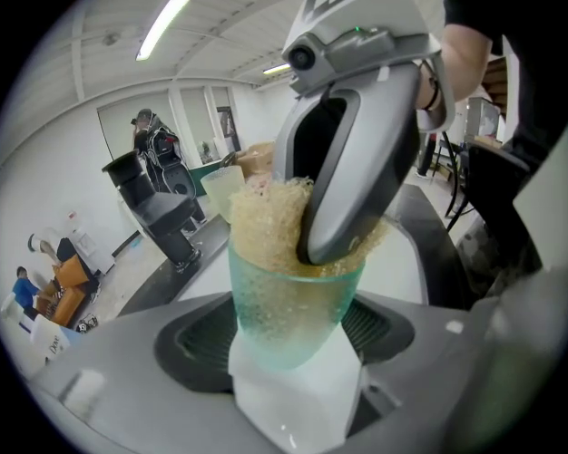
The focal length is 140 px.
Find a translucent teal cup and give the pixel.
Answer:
[288,308]

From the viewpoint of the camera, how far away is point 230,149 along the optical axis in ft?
11.164

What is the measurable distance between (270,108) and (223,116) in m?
1.506

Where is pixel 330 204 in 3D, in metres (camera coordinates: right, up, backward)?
(0.021, 0.010, -0.058)

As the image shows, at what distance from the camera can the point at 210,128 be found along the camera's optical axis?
8.951ft

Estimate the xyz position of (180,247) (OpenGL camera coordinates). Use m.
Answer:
(-0.159, -0.032, -0.180)

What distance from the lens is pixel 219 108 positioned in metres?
2.705

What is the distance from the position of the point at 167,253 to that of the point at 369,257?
295 mm

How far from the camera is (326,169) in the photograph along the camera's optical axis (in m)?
0.062

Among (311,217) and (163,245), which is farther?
(163,245)

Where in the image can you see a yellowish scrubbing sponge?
(266, 224)

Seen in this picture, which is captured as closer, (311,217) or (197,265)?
(311,217)

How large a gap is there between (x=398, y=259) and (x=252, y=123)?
4710 mm

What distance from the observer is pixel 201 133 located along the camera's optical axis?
2.617 metres

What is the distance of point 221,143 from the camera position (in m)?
3.021

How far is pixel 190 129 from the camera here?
2379 millimetres

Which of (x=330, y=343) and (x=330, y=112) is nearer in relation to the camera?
(x=330, y=112)

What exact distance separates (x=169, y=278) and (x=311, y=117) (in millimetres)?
282

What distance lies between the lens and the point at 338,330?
11.5cm
